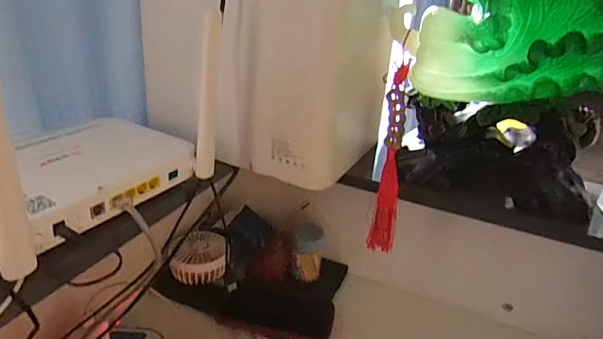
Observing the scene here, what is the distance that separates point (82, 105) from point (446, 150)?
17.40 inches

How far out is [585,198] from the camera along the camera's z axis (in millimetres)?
459

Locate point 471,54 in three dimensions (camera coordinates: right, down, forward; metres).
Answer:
(0.175, -0.118, 0.430)

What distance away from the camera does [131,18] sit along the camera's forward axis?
1.654 feet

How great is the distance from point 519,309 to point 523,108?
0.34 m

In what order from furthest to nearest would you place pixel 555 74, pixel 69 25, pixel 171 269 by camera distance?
pixel 171 269
pixel 69 25
pixel 555 74

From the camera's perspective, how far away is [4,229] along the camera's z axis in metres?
0.28

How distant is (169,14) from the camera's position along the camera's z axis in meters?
0.48

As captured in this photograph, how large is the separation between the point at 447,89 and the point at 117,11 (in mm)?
388

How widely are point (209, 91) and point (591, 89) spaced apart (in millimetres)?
376

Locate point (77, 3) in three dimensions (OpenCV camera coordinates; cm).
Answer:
(-25.0, -18.6, 47.8)

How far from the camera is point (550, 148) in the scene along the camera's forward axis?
17.81 inches

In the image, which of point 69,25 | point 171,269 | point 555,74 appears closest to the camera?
point 555,74

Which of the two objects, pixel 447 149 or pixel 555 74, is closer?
pixel 555 74

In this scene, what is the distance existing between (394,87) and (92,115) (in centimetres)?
37.7

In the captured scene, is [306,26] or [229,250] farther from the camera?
[229,250]

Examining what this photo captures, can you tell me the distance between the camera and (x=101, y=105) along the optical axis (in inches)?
21.40

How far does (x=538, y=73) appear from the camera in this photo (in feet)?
1.35

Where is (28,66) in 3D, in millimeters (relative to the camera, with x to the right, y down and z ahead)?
(-273, -103, 434)

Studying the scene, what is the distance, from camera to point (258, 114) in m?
0.47

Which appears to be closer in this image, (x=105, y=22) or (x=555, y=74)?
(x=555, y=74)

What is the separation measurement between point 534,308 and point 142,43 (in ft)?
2.09

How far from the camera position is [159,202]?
1.446 feet
